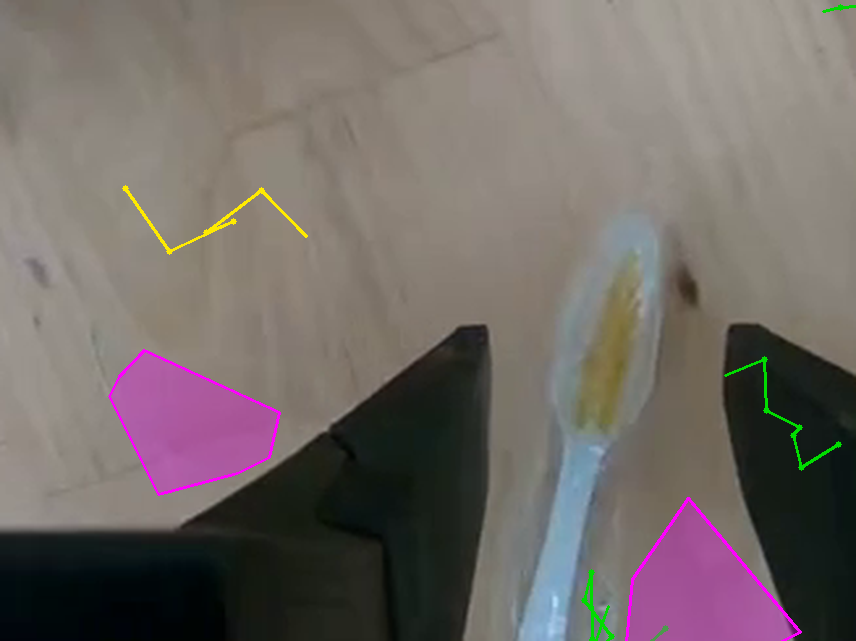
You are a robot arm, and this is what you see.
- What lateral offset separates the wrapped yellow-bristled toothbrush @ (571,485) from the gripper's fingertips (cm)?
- 0.3 centimeters left
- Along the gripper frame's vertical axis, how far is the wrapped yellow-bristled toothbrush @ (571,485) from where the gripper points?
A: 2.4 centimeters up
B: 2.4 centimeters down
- B: 2.4 centimeters down
